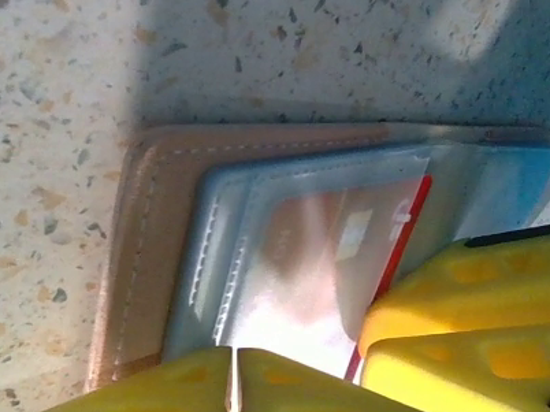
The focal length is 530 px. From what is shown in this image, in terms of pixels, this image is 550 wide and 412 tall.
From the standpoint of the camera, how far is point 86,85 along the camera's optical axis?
0.063m

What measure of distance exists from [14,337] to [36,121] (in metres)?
0.033

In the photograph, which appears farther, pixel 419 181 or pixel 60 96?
pixel 419 181

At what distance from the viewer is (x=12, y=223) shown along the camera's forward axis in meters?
0.065

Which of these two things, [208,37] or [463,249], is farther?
[463,249]

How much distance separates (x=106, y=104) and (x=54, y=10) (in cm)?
1.4

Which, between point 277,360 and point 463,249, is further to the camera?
point 463,249

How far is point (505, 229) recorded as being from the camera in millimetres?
174

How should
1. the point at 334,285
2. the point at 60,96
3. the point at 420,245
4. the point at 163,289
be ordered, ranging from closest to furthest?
the point at 60,96
the point at 163,289
the point at 334,285
the point at 420,245

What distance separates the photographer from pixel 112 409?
68 mm

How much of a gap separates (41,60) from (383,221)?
0.080 m

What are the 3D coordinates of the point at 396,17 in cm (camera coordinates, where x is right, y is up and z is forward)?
(2.2, 3.5, 9.8)

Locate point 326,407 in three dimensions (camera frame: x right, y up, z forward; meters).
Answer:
(0.006, -0.026, 0.071)

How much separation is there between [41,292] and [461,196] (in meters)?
0.107

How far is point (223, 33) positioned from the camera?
74 millimetres

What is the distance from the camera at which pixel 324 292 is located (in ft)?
0.372

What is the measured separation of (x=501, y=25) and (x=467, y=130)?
0.025m

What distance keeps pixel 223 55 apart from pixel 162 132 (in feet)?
0.047

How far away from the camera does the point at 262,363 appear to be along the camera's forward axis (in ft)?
0.270

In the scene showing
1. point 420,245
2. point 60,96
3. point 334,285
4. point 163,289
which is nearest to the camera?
point 60,96

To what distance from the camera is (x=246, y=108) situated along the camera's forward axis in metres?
0.084

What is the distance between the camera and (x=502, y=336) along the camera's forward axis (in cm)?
11.1

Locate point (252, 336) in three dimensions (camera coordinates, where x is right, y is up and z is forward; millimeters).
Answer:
(-4, -24, 102)
